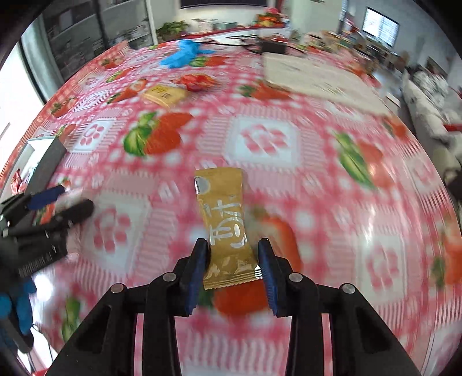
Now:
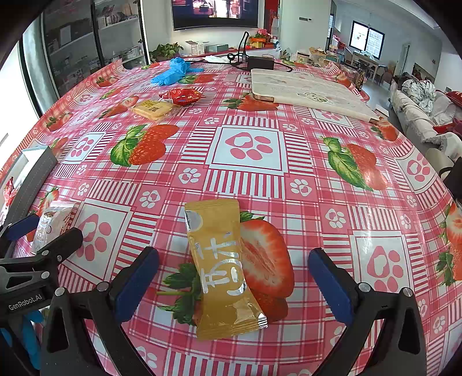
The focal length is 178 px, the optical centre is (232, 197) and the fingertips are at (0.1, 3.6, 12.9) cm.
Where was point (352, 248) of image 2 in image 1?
[355, 247]
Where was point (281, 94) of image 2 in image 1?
[296, 84]
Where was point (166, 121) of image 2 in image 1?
[179, 108]
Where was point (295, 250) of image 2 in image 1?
[304, 247]
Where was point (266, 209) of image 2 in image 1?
[279, 205]
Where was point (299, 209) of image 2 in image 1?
[309, 206]
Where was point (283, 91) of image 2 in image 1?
[298, 80]
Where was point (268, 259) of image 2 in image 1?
[280, 252]
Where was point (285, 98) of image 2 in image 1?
[300, 88]
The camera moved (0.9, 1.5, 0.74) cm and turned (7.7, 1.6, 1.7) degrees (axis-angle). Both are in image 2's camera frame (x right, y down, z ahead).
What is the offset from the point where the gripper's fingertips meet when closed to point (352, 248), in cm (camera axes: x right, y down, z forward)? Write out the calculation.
In image 1: (355, 247)
Lens distortion: significant, but it mostly cancels in the depth
Without the rotation = (355, 247) rotated by (-7.7, -1.6, -1.7) degrees = (355, 269)
Disparity in y = 269 - 248 = 21 px
Pixels from centre = 269 - 197 = 72 px
Depth = (focal length * move down - pixels from centre * move ahead) / disparity = (178 * 1.5 - 72 * 0.74) / 21 = (267 - 53.28) / 21 = 213.72 / 21 = 10.2 cm
Right of the camera ≈ 8.6 cm
Down from the camera ≈ 3.6 cm
From the fingertips = (right, down, depth) - fingertips = (8.6, 3.6, 10.2) - (0.1, 3.6, 12.9) = (8.5, 0.0, -2.7) cm
Between the fingers? no
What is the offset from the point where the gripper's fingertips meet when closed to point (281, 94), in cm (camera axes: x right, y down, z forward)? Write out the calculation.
In image 1: (296, 84)
Lens distortion: too large to triangulate
Estimated depth ≈ 23.5 cm
Right of the camera ≈ 7.6 cm
Down from the camera ≈ -15.9 cm
From the fingertips = (right, down, depth) - fingertips = (7.6, -15.9, 23.5) - (0.1, 3.6, 12.9) = (7.5, -19.5, 10.6) cm
Between the fingers? no
